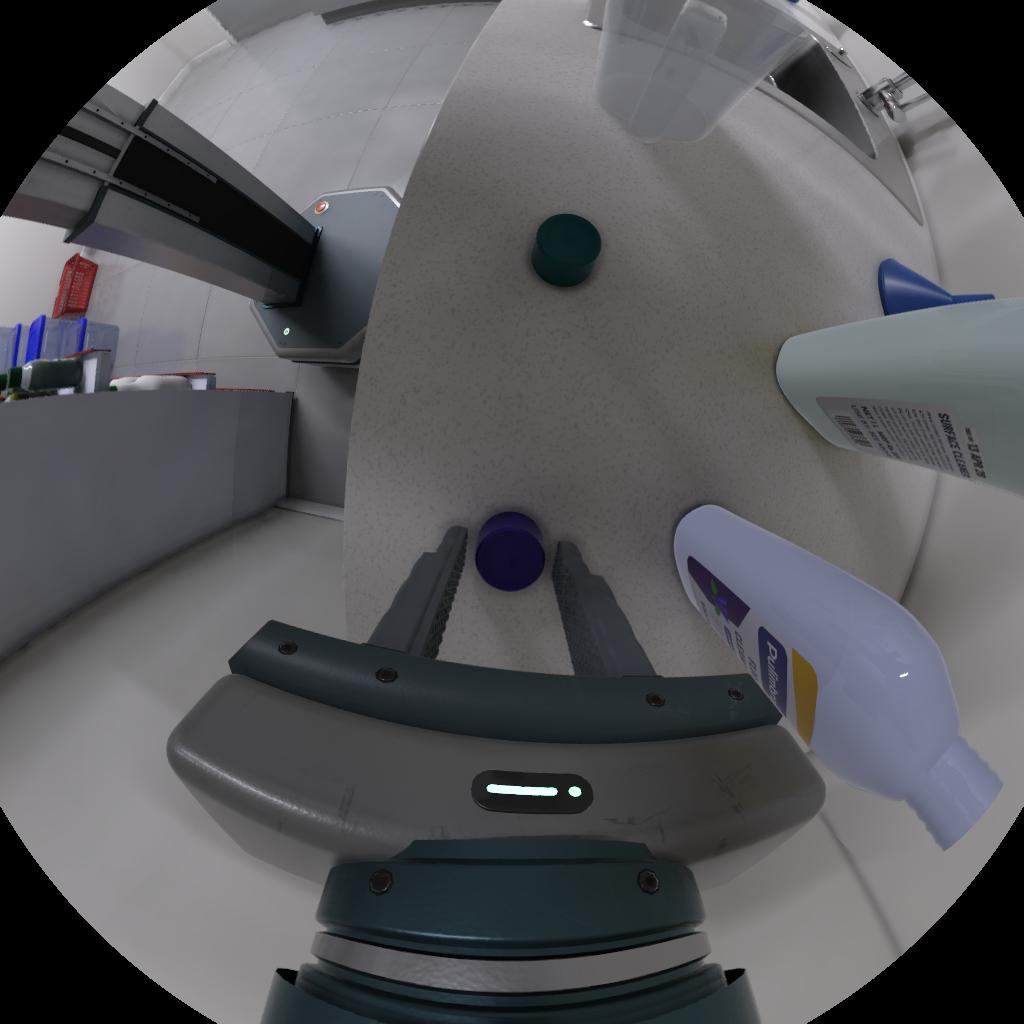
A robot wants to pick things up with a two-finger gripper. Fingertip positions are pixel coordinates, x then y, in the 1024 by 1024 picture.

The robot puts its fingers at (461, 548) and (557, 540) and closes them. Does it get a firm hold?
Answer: Yes

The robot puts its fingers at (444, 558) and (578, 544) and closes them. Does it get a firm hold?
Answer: Yes

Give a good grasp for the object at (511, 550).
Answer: [[461, 543], [557, 544]]

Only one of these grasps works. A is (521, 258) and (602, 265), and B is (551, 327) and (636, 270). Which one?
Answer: A

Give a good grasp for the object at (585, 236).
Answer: [[515, 244], [609, 273]]

